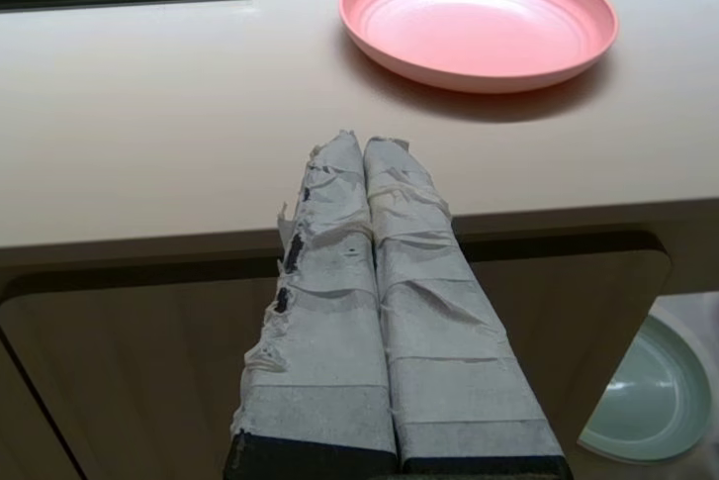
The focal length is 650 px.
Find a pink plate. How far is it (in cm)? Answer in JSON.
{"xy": [481, 23], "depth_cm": 49.5}
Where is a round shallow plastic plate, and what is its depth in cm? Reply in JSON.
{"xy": [652, 416], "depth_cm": 69.7}
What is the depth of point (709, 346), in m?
0.766
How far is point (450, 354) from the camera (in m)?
0.088
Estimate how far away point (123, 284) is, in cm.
35.6
